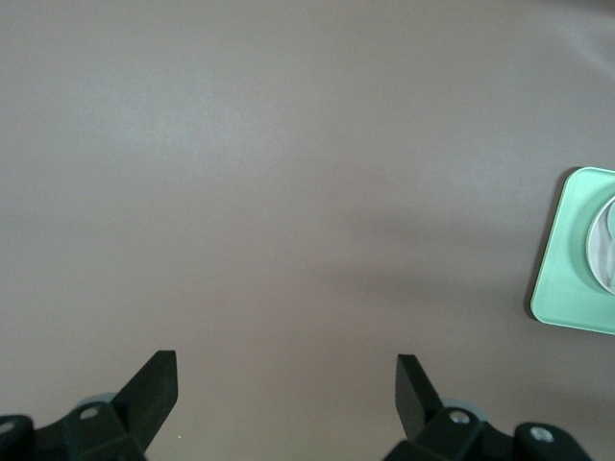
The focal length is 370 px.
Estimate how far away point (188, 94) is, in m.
0.569
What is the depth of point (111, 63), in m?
0.561
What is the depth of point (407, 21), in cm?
55.9
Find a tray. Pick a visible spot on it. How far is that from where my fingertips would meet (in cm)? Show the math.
Where the fingertips would meet: at (287, 375), depth ~ 16.4 cm
Tray: at (562, 279), depth ~ 61.5 cm
Ahead = object depth - fingertip depth = 61.5 - 16.4 = 45.1 cm
Right of the fingertips ~ 43.1 cm
Down from the fingertips ~ 1.2 cm
Distance = sqrt(ahead**2 + right**2 + down**2) = sqrt(45.1**2 + 43.1**2 + 1.2**2) = 62.4 cm
